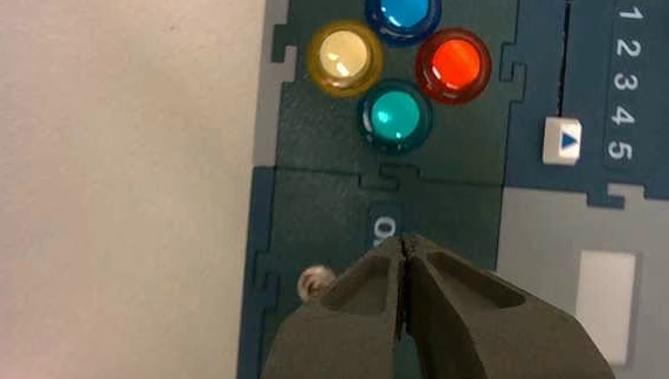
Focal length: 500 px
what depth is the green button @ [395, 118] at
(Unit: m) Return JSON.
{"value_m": 0.205}
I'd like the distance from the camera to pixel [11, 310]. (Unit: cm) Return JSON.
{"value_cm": 32.8}
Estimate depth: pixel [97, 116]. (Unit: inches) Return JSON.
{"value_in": 12.5}
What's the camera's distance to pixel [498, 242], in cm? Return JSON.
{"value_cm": 21.4}
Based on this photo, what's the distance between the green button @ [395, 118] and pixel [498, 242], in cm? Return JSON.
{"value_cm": 7.1}
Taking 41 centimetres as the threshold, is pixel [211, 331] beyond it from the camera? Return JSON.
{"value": false}
